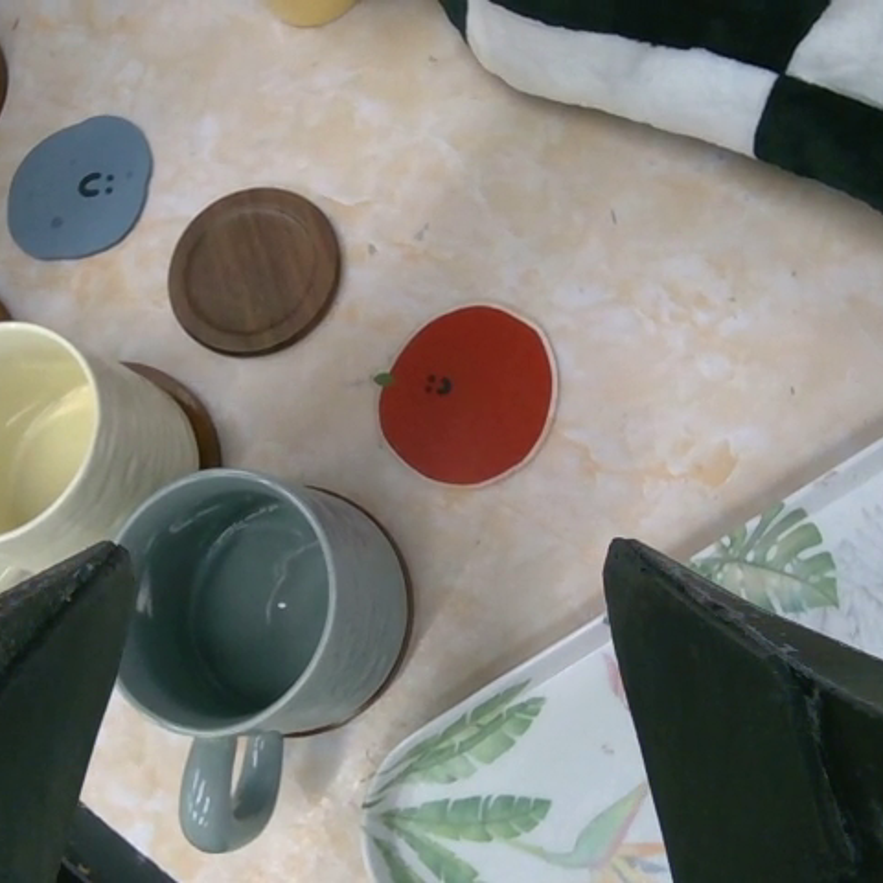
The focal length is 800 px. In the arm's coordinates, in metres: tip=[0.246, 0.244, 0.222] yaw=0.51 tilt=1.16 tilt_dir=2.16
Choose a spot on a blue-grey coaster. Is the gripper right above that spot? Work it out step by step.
Blue-grey coaster: pixel (81, 175)
Going straight down, the gripper lands at: (463, 625)
Offset right in the picture ~ -0.202 m
Offset up in the picture ~ 0.241 m
Picture right, in the arm's axes = (cos(yaw), sin(yaw)) = (cos(0.51), sin(0.51)) = (0.873, 0.488)
Picture up, in the arm's axes = (-sin(yaw), cos(yaw)) = (-0.488, 0.873)
Move = offset right * picture right + offset up * picture up = -0.202 * (0.873, 0.488) + 0.241 * (-0.488, 0.873) = (-0.294, 0.112) m
New position = tip + move = (0.246, 0.244) + (-0.294, 0.112) = (-0.048, 0.356) m
Length of the move = sqrt((-0.294)**2 + 0.112**2) = 0.315 m
Lined up (within 0.02 m)? 0.315 >= 0.02, so no
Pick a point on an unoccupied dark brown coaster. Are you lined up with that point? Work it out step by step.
Unoccupied dark brown coaster: pixel (254, 258)
Going straight down, the gripper lands at: (463, 625)
Offset right in the picture ~ -0.099 m
Offset up in the picture ~ 0.179 m
Picture right, in the arm's axes = (cos(yaw), sin(yaw)) = (cos(0.51), sin(0.51)) = (0.873, 0.488)
Picture up, in the arm's axes = (-sin(yaw), cos(yaw)) = (-0.488, 0.873)
Move = offset right * picture right + offset up * picture up = -0.099 * (0.873, 0.488) + 0.179 * (-0.488, 0.873) = (-0.174, 0.108) m
New position = tip + move = (0.246, 0.244) + (-0.174, 0.108) = (0.072, 0.352) m
Length of the move = sqrt((-0.174)**2 + 0.108**2) = 0.205 m
Lined up (within 0.02 m)? 0.205 >= 0.02, so no
